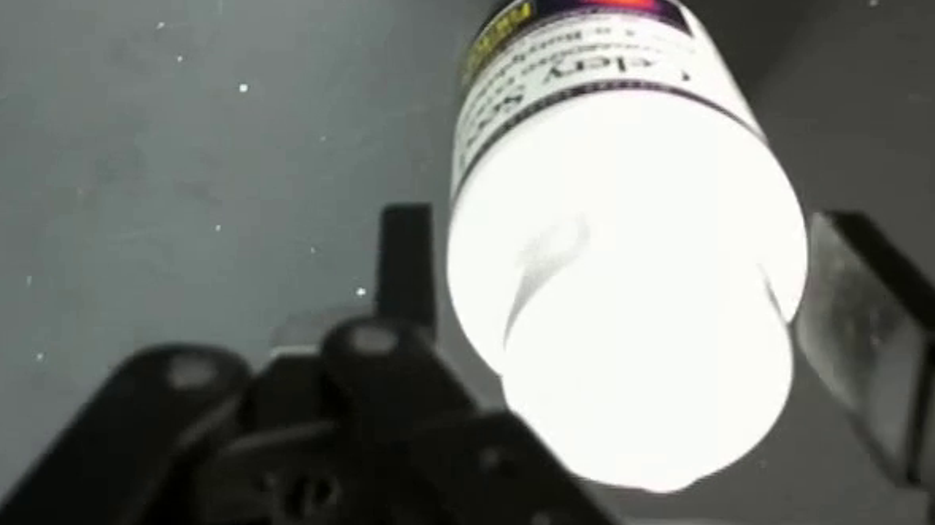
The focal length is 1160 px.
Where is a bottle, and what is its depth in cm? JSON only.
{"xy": [611, 180], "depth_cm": 16.6}
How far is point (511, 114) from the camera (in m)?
0.186
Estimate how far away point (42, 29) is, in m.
0.251
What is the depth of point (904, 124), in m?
0.250
